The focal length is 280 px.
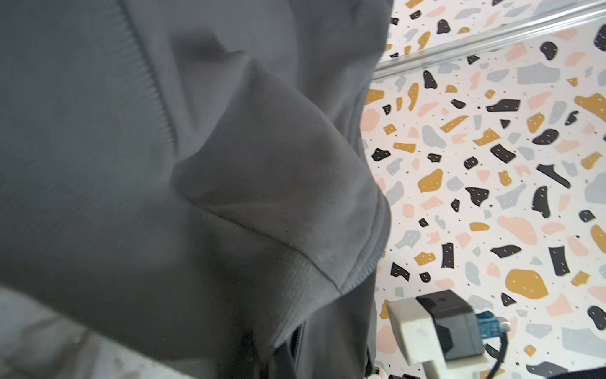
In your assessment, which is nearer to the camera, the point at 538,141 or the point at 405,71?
the point at 538,141

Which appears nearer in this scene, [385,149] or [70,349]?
[70,349]

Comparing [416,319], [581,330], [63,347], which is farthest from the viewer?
[581,330]

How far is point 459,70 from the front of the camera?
0.73 metres

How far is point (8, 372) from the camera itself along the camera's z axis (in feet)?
0.19

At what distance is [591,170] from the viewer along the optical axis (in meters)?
0.65

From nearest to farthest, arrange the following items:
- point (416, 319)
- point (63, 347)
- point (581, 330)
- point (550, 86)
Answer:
point (63, 347) < point (416, 319) < point (581, 330) < point (550, 86)

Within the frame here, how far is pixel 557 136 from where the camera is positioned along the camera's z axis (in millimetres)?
666

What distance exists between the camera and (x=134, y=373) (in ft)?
0.30

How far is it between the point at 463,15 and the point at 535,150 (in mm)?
302

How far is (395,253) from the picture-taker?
2.329 ft

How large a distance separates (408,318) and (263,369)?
13.7 centimetres

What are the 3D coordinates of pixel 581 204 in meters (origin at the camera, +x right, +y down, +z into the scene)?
(0.534, 0.028, 0.644)

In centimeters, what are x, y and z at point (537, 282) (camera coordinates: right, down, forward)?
(46.0, 17.3, 64.1)

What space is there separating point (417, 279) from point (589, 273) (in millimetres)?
291

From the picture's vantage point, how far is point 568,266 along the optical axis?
63.5 cm

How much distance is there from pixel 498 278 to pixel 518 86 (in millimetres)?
386

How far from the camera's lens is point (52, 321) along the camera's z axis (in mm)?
69

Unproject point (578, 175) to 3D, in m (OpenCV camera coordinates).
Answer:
(0.535, -0.025, 0.650)

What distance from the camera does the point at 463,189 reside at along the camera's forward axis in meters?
0.70

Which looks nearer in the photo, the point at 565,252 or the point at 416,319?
the point at 416,319

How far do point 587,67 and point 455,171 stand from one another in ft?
0.96

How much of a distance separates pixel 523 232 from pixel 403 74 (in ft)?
1.38
